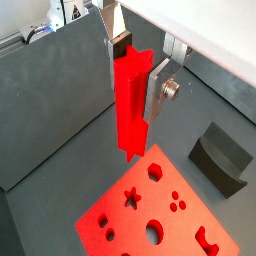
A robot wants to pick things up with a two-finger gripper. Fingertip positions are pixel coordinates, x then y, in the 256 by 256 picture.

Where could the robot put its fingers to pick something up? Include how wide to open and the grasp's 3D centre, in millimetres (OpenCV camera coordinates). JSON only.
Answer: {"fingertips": [[218, 190], [225, 166]], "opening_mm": 56, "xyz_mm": [232, 88, 373]}

